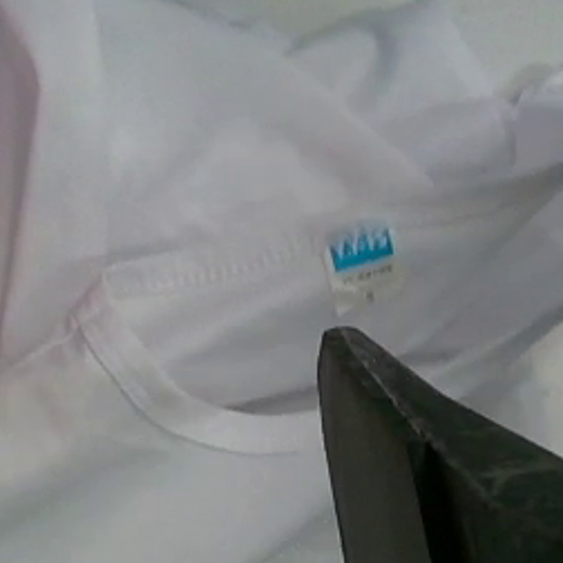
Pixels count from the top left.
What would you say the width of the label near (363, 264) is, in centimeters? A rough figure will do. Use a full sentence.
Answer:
The label near (363, 264) measures 2 centimeters across.
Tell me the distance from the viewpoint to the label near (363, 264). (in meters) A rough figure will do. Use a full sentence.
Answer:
The z-distance from the camera to the label near (363, 264) is 0.30 meters.
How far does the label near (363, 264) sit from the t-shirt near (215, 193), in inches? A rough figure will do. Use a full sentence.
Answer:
Taking depth into account, the t-shirt near (215, 193) and the label near (363, 264) are 3 inches apart.
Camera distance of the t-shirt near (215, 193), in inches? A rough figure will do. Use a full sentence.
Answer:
In camera coordinates, the t-shirt near (215, 193) has a depth of 14 inches.
